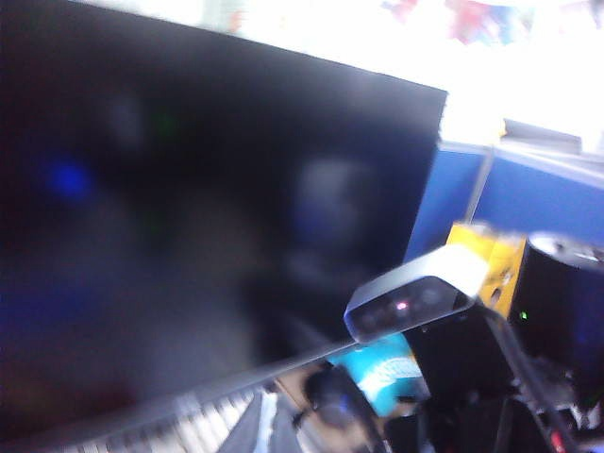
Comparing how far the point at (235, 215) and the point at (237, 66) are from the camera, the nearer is the point at (237, 66).
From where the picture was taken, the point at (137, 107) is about 28.9 centimetres away.
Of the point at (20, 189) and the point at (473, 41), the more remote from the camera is the point at (473, 41).
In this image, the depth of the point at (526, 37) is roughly 229.2 centimetres.
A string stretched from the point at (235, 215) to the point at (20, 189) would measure 15.8 centimetres.
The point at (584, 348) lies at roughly 23.2 centimetres from the camera.
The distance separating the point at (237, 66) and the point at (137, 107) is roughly 8.0 centimetres.
